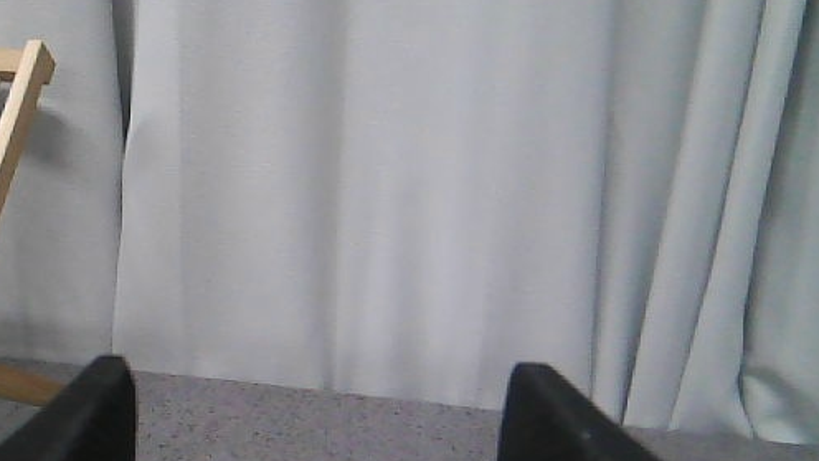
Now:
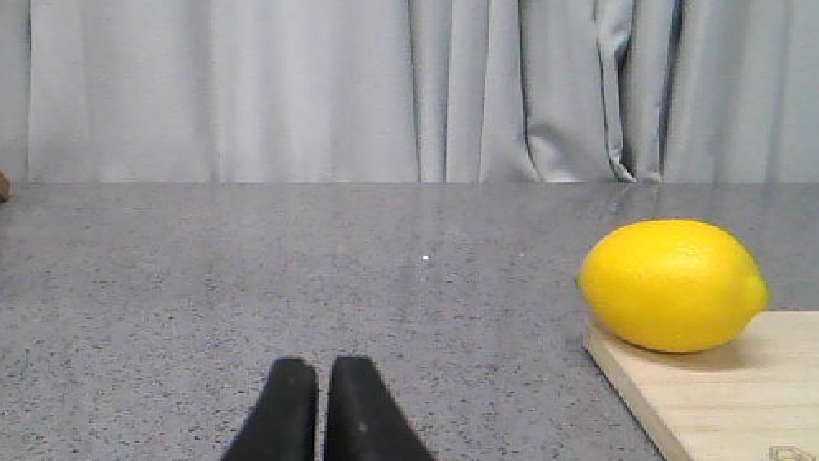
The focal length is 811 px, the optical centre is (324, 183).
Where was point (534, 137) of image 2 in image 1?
[750, 380]
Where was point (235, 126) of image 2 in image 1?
[359, 322]
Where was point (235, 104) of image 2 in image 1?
[361, 297]
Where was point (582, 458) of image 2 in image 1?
out of view
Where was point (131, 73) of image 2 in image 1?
[237, 261]
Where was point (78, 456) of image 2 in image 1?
out of view
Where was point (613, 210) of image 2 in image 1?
out of view
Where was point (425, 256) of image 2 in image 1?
out of view
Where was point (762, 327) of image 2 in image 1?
out of view
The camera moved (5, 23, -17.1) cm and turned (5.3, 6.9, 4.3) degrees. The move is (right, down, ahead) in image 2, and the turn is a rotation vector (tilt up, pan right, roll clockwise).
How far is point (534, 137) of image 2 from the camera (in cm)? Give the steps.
Same point in image 1: (750, 380)
Lens distortion: small
Without the rotation = (750, 380) rotated by (-5.3, -6.9, -4.3) degrees = (656, 420)
Shift in y = 420 - 137 = 283 px
Pixels from centre = 420 - 183 = 237 px
Depth = (focal length * move down - pixels from centre * move ahead) / shift = (811 * 23 - 237 * (-17.1)) / 283 = (18653 - (-4052.7)) / 283 = 22705.7 / 283 = 80.2 cm
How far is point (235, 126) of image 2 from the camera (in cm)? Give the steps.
Same point in image 1: (359, 322)
Lens distortion: small
Without the rotation = (359, 322) rotated by (-5.3, -6.9, -4.3) degrees = (274, 402)
Shift in y = 402 - 126 = 276 px
Pixels from centre = 402 - 183 = 219 px
Depth = (focal length * move down - pixels from centre * move ahead) / shift = (811 * 23 - 219 * (-17.1)) / 276 = (18653 - (-3744.9)) / 276 = 22397.9 / 276 = 81.2 cm
